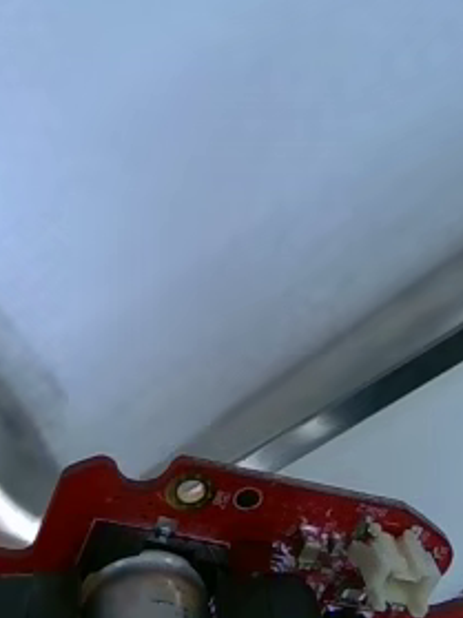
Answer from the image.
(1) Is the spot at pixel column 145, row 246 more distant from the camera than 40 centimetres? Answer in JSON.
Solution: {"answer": false}
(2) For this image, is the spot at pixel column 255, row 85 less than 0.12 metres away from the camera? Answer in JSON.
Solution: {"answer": false}
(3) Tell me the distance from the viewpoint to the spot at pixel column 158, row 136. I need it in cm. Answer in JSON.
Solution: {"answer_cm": 19.5}
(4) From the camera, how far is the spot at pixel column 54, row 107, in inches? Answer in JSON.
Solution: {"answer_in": 7.2}
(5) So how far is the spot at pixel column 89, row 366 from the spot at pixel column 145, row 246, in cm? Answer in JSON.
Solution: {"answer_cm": 3.6}
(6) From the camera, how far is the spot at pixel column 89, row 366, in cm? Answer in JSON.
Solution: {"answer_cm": 22.4}
